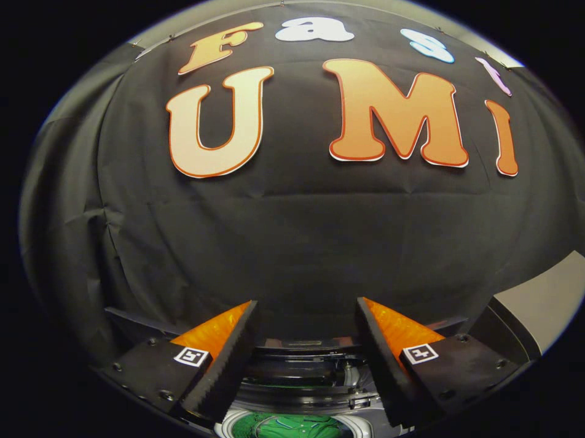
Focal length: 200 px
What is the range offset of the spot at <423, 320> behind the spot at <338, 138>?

86 mm

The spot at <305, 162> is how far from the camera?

418 mm

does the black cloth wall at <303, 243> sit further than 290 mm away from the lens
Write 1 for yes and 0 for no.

1

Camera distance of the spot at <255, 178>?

439 mm

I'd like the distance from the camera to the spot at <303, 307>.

510 mm

